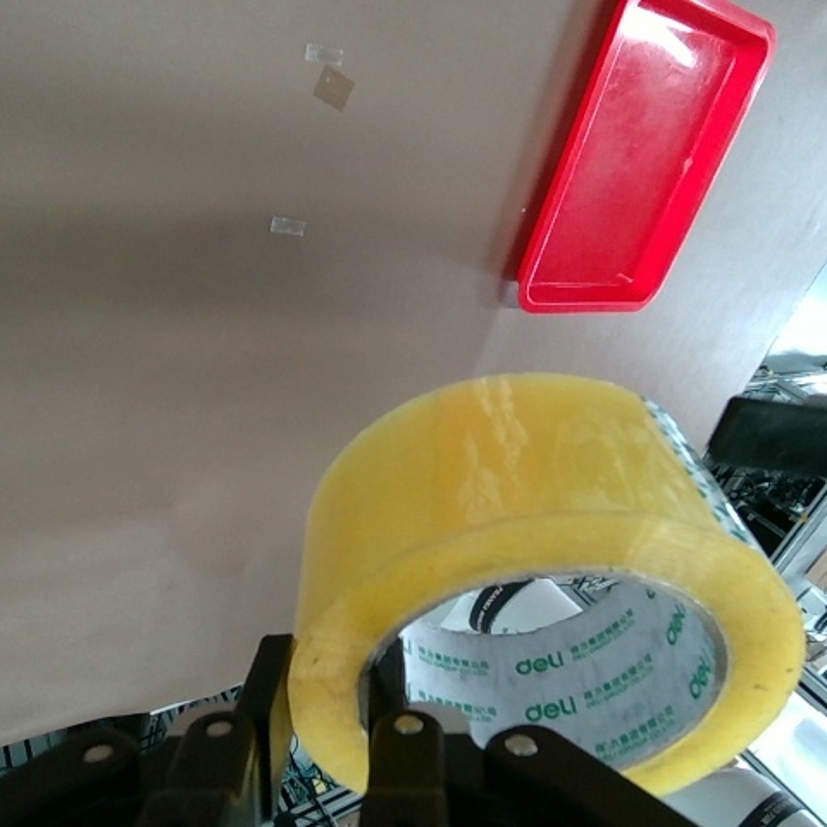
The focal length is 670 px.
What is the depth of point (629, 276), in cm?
87.1
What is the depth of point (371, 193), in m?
0.595
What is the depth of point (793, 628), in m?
0.131
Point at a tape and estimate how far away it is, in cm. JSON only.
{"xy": [493, 481], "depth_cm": 12.0}
